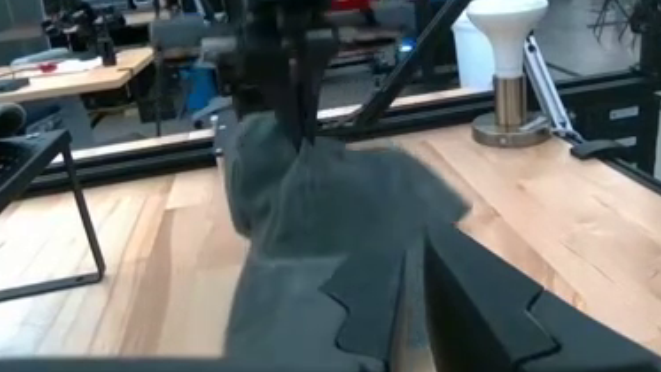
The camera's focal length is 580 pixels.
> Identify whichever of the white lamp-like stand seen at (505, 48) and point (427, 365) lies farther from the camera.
the white lamp-like stand seen at (505, 48)
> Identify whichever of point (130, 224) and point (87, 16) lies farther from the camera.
point (87, 16)
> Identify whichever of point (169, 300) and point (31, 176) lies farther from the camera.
point (169, 300)
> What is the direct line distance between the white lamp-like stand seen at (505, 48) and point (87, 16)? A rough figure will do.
95 in
